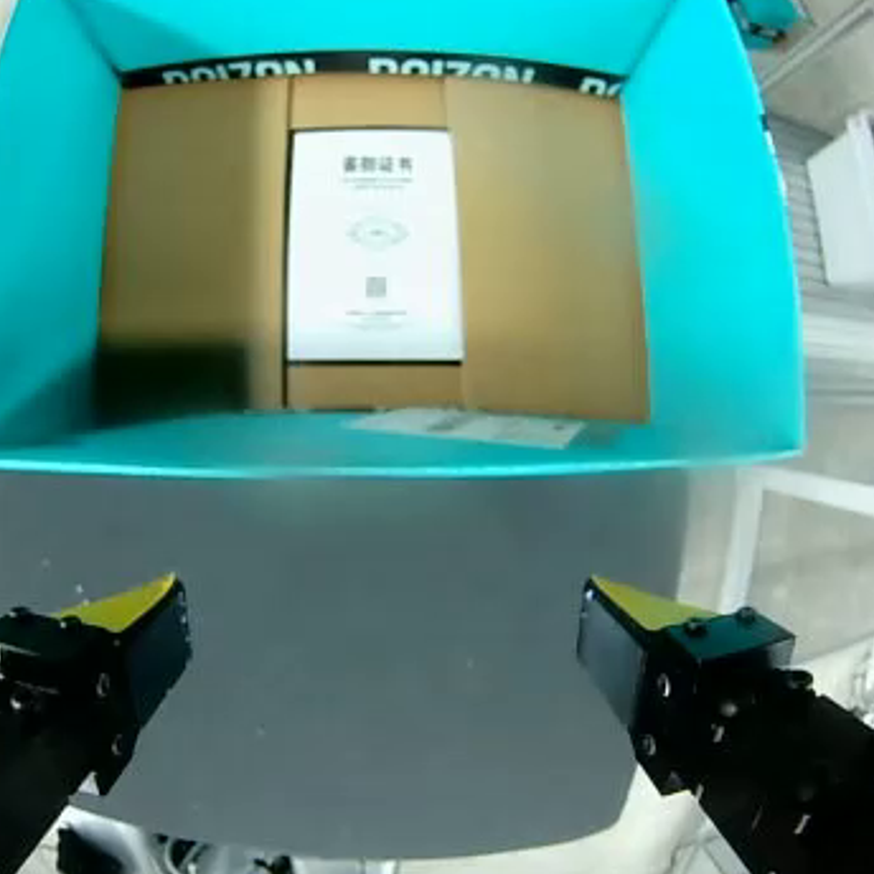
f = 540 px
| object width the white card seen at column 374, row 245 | 0.113 m |
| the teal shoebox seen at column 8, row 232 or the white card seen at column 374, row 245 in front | The teal shoebox |
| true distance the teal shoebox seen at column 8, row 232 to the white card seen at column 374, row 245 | 0.229 m |
